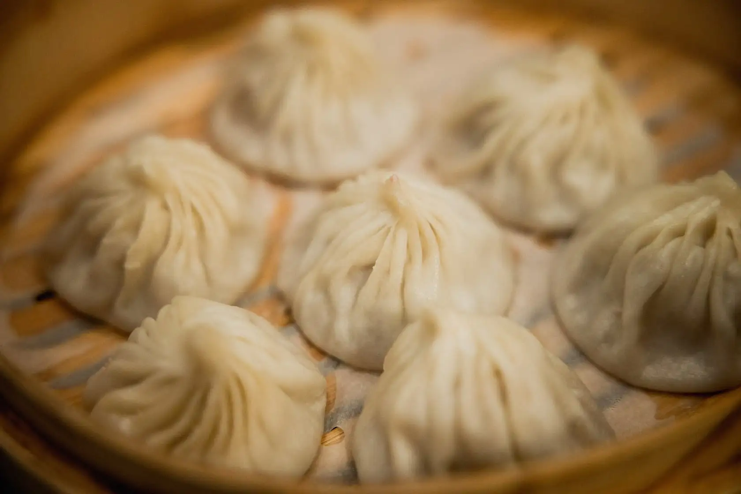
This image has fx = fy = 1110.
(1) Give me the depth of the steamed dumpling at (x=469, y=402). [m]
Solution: 0.218
